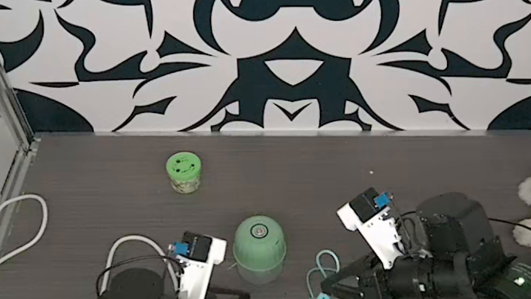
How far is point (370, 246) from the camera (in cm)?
65.7
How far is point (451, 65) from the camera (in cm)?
114.4
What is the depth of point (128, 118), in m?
1.237
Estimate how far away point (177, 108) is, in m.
1.216
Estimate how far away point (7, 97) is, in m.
1.149
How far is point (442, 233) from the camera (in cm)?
58.4
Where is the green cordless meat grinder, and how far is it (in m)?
(261, 248), 0.924 m
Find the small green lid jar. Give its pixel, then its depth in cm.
(183, 167), 109.8 cm
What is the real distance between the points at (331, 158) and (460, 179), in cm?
27.8
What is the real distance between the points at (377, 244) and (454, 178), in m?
0.524
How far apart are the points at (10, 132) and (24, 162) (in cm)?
7.1
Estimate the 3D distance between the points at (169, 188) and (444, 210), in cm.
65.9
